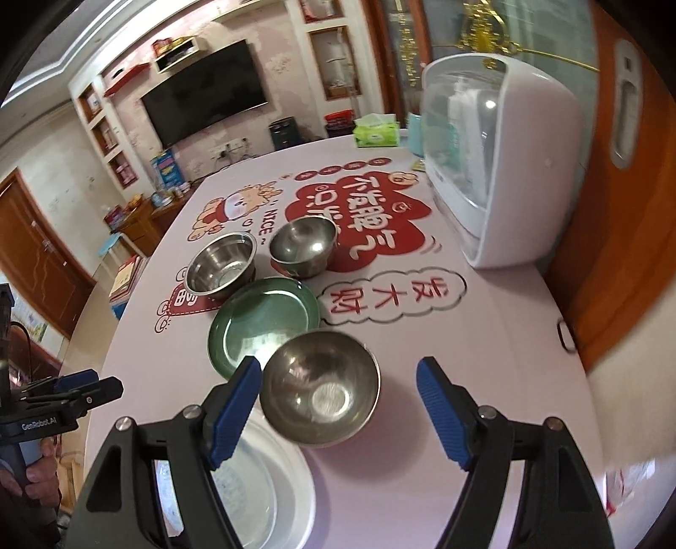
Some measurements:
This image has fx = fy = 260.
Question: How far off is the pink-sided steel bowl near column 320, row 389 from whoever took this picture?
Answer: 10.3 inches or so.

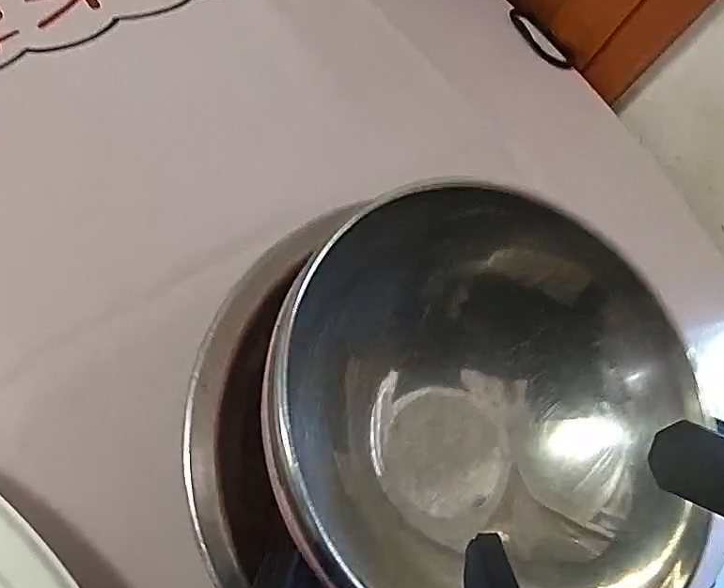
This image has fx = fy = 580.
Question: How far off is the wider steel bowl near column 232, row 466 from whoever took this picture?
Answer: 4.7 inches or so.

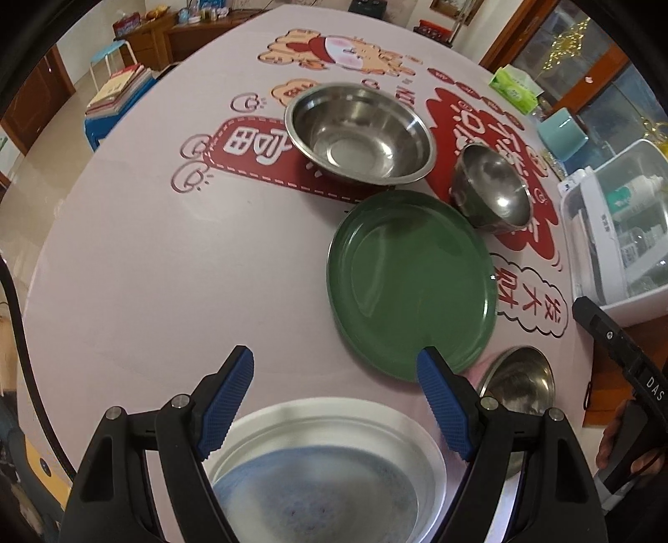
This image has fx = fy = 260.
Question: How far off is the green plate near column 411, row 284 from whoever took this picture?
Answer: 8.9 inches or so.

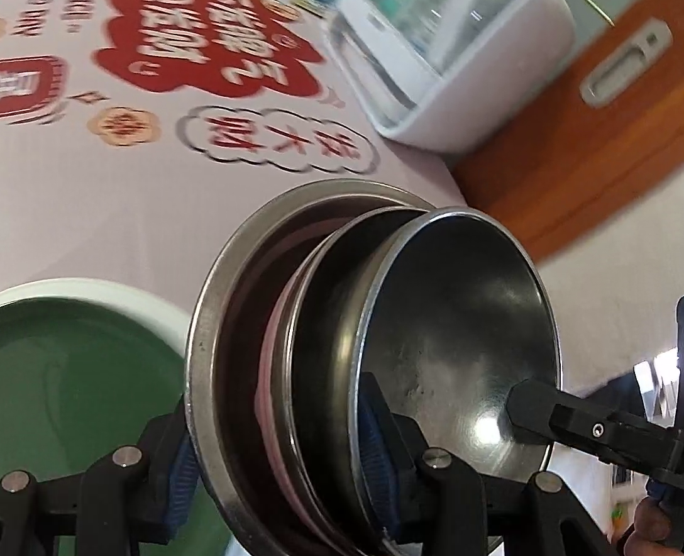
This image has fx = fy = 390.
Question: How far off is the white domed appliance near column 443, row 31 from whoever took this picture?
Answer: 13.6 inches or so.

